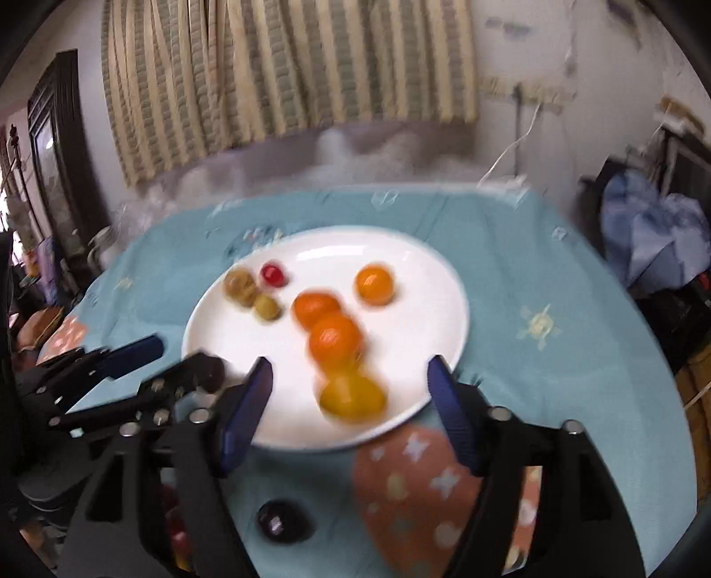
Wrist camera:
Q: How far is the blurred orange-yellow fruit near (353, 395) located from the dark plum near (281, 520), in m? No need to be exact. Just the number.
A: 0.09
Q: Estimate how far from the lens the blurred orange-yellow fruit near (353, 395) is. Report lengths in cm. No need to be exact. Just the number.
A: 16
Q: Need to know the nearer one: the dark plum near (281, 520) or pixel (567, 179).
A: dark plum near (281, 520)
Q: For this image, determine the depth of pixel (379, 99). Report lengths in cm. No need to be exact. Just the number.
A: 70
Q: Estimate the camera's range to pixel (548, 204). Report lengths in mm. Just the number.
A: 369
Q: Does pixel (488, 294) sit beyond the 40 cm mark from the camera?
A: No
